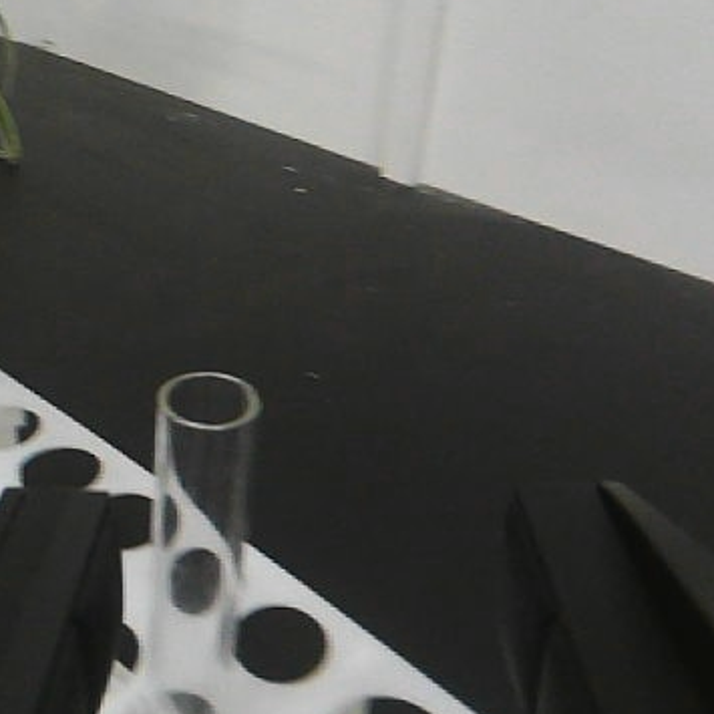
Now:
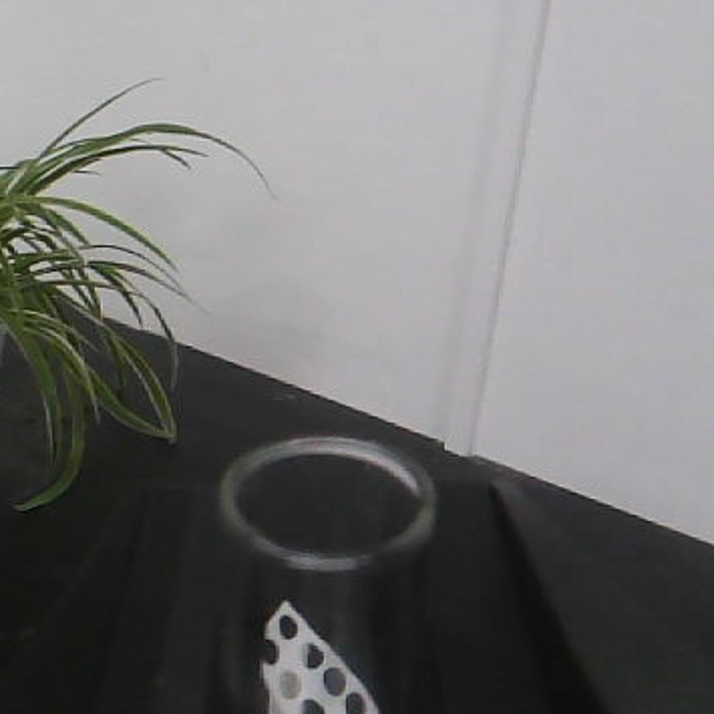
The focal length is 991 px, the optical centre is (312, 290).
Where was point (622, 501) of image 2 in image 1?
[609, 238]
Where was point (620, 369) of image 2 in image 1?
[617, 52]
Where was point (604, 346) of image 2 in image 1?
[596, 20]
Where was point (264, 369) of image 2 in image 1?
[165, 85]
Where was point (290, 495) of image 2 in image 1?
on the gripper
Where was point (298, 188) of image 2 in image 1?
out of view
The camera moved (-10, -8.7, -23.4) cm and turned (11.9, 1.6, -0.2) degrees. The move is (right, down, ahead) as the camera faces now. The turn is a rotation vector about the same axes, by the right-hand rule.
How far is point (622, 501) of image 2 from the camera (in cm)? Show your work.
In image 1: (609, 238)
Lens distortion: small
Corrected for the turn = (609, 238) rotated by (-11.9, -1.6, 0.2) degrees = (582, 446)
Disparity in y = 446 − 501 = -55 px
Pixels from centre = 446 − 290 = 156 px
Depth = (focal length × move down − pixels from centre × move ahead) / disparity = (991 × (-8.7) − 156 × (-23.4)) / (-55) = (-8621.7 − (-3650.4)) / (-55) = -4971.3 / (-55) = 90.4 cm
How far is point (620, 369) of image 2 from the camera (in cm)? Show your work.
In image 1: (617, 52)
Lens distortion: small
Corrected for the turn = (617, 52) rotated by (-11.9, -1.6, 0.2) degrees = (580, 264)
Disparity in y = 264 − 369 = -105 px
Pixels from centre = 264 − 290 = -26 px
Depth = (focal length × move down − pixels from centre × move ahead) / disparity = (991 × (-8.7) − (-26) × (-23.4)) / (-105) = (-8621.7 − 608.4) / (-105) = -9230.1 / (-105) = 87.9 cm
